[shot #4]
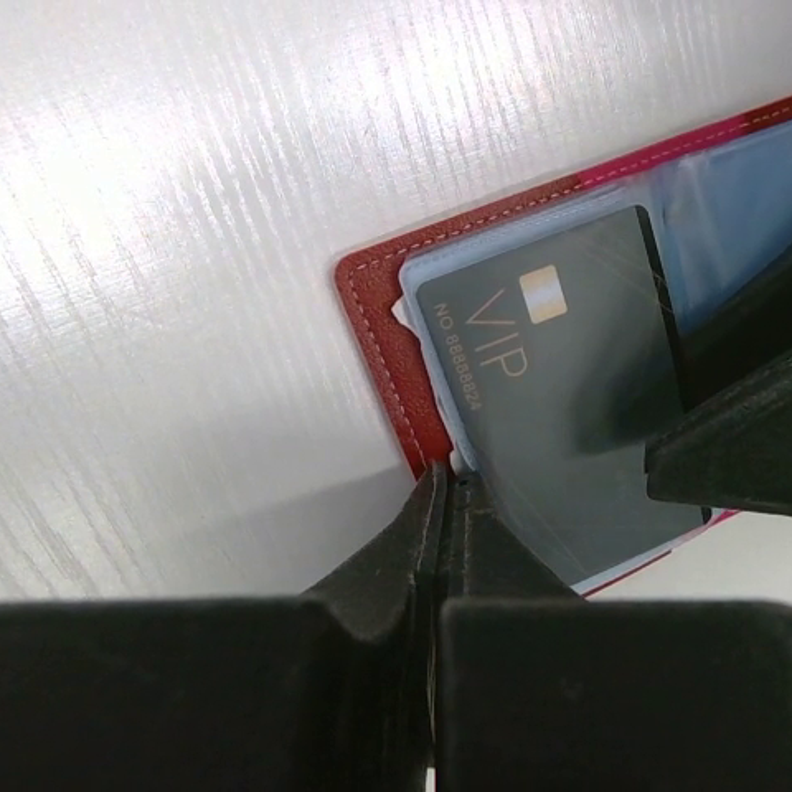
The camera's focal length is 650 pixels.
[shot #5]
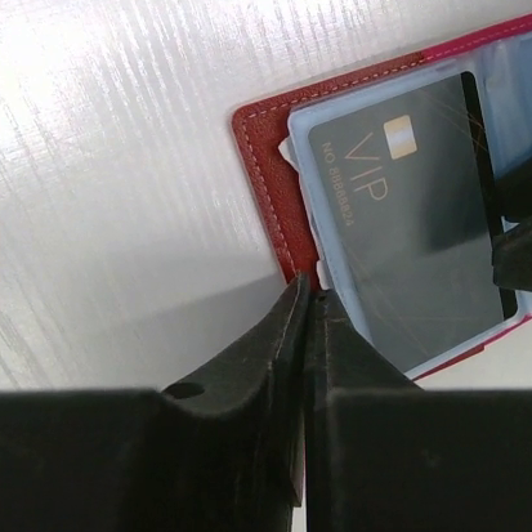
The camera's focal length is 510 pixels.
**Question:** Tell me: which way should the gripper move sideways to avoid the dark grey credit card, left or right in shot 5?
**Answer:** left

